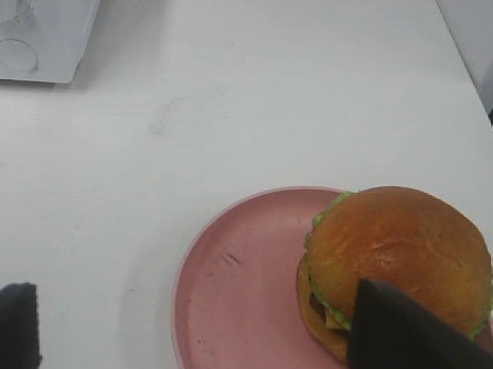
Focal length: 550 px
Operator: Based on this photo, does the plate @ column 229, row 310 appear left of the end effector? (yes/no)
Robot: no
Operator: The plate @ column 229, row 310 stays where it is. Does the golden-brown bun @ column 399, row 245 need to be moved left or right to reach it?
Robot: left
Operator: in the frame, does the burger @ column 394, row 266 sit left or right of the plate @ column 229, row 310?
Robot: right
